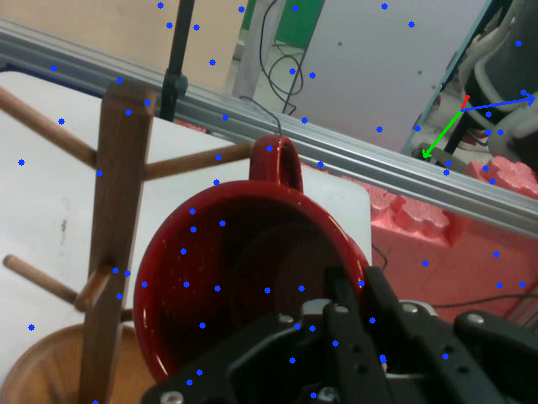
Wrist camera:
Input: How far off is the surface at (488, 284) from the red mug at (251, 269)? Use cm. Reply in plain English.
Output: Straight-line distance, the red mug at (251, 269) to the surface at (488, 284): 115.9 cm.
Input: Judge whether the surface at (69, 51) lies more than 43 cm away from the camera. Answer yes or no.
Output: Yes
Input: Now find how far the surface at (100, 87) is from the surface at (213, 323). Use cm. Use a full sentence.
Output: The distance separating the surface at (213, 323) and the surface at (100, 87) is roughly 80.9 cm.
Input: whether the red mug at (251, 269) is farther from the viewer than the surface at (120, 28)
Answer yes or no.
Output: No
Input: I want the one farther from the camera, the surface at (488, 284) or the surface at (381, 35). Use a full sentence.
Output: Comparing the surface at (488, 284) with the surface at (381, 35), the object at greater depth is the surface at (488, 284).
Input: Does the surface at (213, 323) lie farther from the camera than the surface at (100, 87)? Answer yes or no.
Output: No
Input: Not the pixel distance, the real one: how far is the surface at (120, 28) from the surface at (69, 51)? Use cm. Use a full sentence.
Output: In the real scene, the surface at (120, 28) and the surface at (69, 51) are separated by 11.4 cm, point to point.
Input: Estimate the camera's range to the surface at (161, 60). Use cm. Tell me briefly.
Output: The scene depth at the surface at (161, 60) is 101.5 cm.
